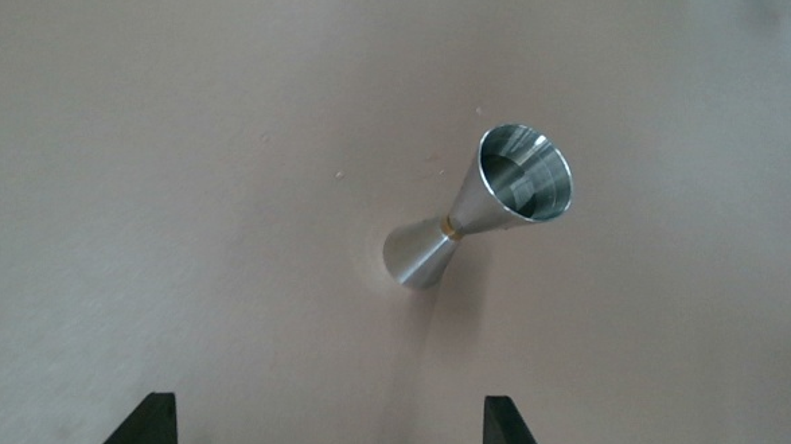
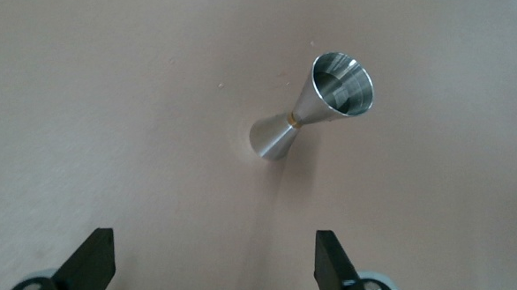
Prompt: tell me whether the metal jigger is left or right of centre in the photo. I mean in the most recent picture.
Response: Right.

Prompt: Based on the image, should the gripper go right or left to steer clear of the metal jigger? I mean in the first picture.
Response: Left.

